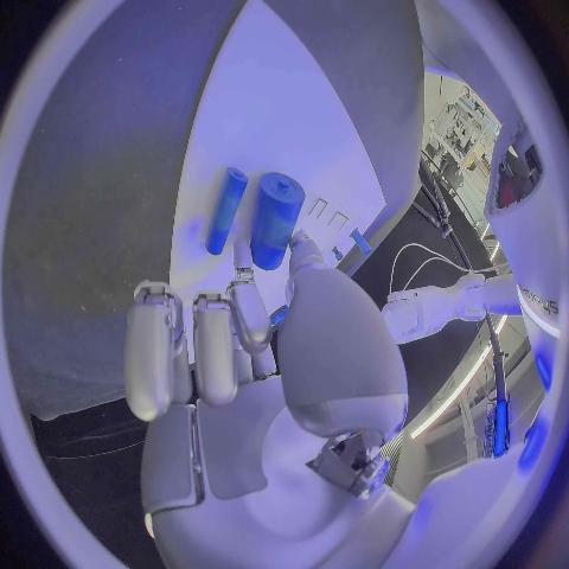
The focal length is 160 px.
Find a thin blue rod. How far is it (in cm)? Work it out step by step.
Pixel: (225, 210)
Opposite edges: (211, 252), (238, 171)
Span in the image = sqrt((238 - 211)**2 + (252 - 171)**2) = 85 px
True span ~ 4.9 cm
Distance = focal length * true span / span in the image = 160 * 4.9 / 85 = 9.2 cm
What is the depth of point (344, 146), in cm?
12.3
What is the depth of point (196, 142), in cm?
6.7
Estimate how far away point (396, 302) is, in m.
0.346
